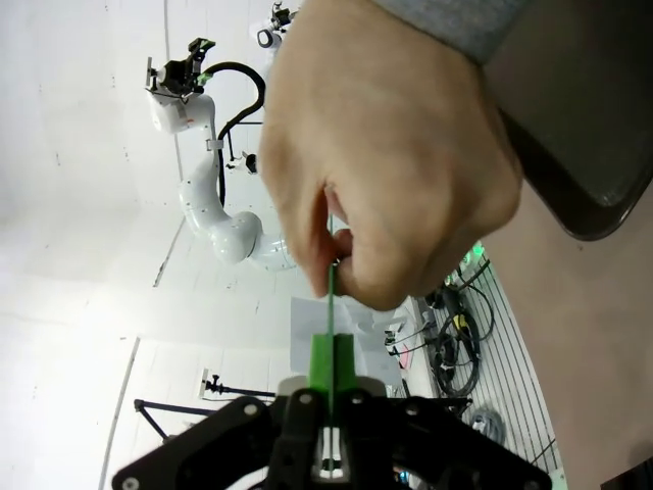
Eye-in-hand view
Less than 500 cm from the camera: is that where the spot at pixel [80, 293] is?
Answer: yes
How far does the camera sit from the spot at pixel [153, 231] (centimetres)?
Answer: I'd estimate 346.9 cm.
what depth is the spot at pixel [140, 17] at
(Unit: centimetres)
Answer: Depth: 228.1 cm.
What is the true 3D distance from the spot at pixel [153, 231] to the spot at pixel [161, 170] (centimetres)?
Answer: Best guess: 62.5 cm.
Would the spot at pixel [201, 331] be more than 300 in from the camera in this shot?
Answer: no
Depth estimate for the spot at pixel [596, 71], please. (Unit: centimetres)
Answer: Somewhere near 31.9 cm.
